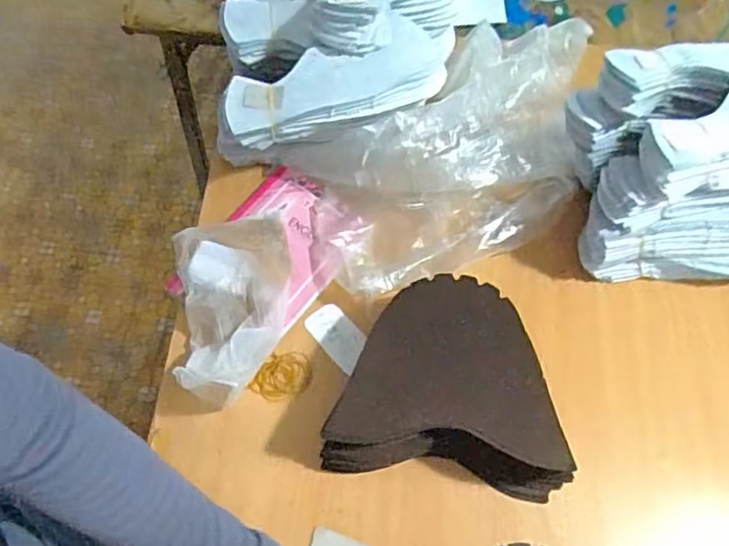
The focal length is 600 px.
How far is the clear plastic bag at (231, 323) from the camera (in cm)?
75.5
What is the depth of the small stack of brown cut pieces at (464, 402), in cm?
69.0
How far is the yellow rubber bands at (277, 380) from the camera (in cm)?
75.7
